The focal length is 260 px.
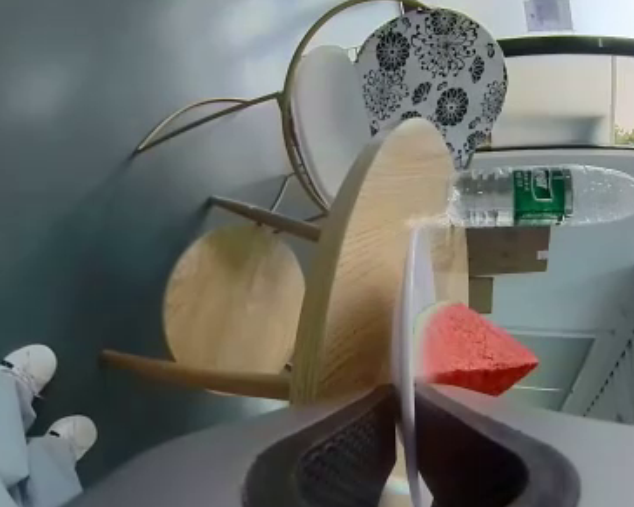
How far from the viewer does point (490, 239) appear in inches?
77.89

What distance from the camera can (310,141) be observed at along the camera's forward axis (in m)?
0.451

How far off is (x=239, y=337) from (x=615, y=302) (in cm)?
331.7

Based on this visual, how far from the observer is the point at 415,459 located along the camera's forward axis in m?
0.085

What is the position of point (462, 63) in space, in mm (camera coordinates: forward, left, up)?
(460, -298, 445)

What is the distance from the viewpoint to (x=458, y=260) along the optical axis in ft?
1.315

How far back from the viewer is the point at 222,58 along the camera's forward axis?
0.777 meters

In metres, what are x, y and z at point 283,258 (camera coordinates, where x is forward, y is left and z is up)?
(0.653, 0.081, -0.012)

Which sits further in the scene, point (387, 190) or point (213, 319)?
point (213, 319)

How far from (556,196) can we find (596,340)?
345.0 centimetres

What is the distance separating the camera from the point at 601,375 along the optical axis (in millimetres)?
1892

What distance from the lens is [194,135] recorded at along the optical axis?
2.402ft

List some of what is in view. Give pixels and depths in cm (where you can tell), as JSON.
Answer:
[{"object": "plate", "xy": [404, 337]}, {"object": "wedge", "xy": [472, 351], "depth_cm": 10.7}]

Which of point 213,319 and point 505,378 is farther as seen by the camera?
point 213,319

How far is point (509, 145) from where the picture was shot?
1.950m

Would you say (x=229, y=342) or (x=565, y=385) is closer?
(x=229, y=342)

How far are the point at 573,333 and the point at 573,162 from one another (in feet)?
6.591

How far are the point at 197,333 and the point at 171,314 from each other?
2.33 inches
